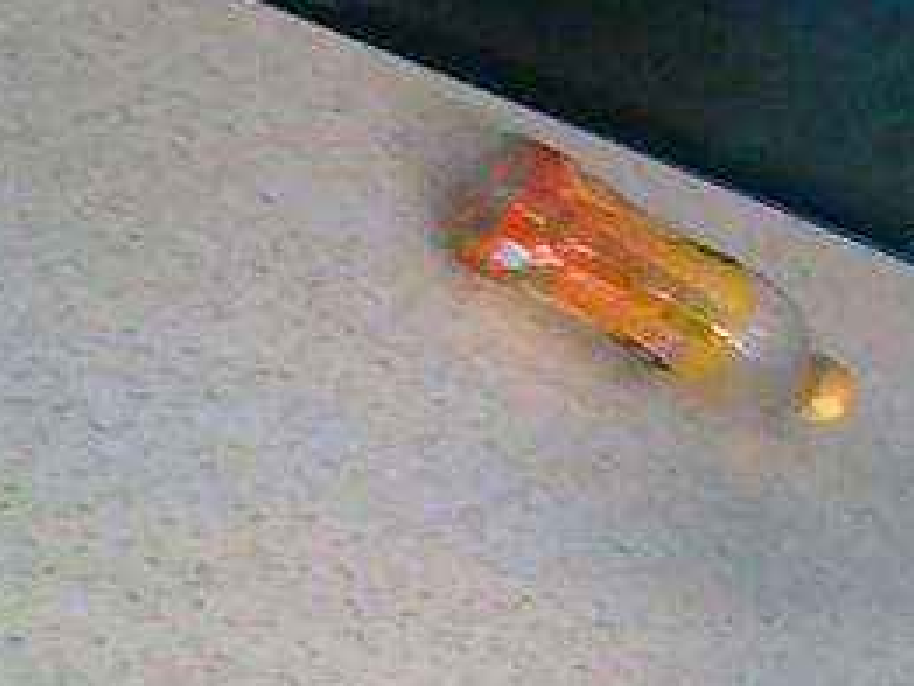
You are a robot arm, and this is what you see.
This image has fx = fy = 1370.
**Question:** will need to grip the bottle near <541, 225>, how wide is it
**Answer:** 5.2 centimetres

